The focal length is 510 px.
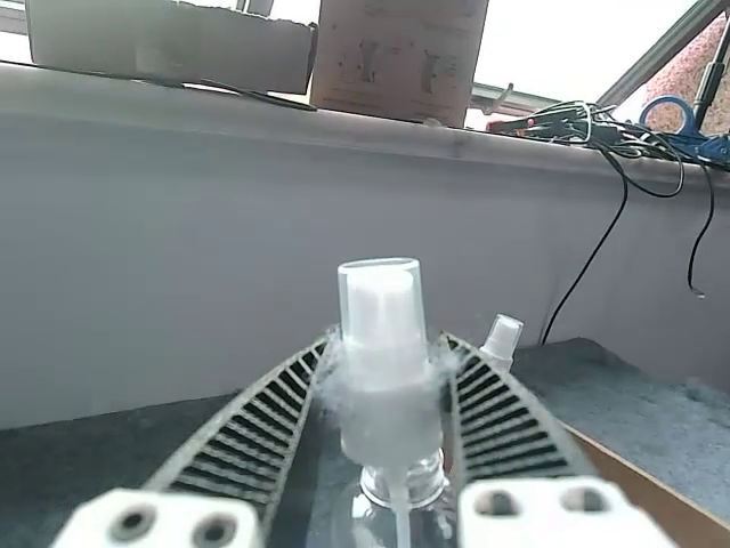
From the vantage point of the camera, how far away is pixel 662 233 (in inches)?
30.35

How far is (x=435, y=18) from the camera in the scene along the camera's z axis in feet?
1.678

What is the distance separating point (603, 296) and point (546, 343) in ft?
0.385

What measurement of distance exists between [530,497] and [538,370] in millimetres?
585

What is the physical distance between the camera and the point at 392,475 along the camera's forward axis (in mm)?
120

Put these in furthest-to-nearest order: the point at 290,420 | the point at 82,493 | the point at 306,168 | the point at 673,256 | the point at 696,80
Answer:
the point at 696,80, the point at 673,256, the point at 306,168, the point at 82,493, the point at 290,420

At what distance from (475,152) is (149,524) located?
1.640ft

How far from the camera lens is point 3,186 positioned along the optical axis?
35.4 centimetres

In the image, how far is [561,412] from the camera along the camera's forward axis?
53.0 centimetres

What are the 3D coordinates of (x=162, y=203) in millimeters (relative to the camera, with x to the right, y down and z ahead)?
(-161, -56, 410)

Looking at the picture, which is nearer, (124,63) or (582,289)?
(124,63)

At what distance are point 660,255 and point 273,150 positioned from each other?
637 mm

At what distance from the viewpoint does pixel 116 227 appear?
398 millimetres

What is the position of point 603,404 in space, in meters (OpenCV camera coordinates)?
(0.258, 0.141, 0.558)

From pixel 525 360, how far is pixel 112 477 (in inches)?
18.82

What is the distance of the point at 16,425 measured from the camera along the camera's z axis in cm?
40.1

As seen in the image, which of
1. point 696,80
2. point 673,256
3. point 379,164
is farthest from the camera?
point 696,80

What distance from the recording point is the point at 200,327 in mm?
456

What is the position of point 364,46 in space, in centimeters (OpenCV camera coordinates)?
(-0.1, -21.6, 49.0)

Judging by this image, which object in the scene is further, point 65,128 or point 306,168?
point 306,168

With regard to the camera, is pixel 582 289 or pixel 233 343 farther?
pixel 582 289

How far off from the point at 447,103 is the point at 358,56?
115mm

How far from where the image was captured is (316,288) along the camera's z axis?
50.5cm
